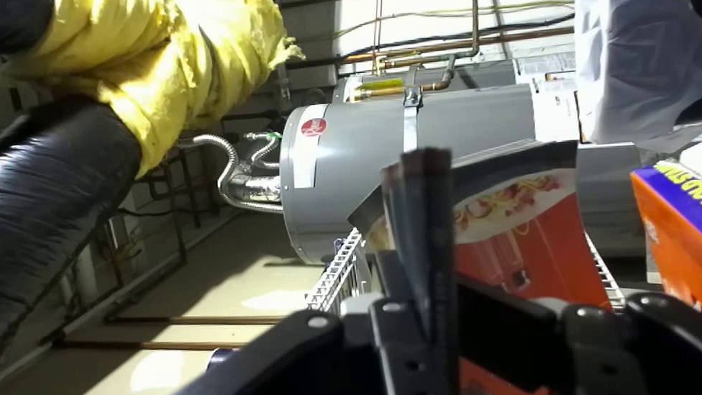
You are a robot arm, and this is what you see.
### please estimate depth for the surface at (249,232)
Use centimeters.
222.1

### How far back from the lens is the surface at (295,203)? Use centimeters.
141.6

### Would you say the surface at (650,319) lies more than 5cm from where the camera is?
Yes.

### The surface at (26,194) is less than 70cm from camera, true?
No.

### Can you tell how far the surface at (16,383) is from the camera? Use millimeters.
1214

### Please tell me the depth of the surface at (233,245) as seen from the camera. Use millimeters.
2073

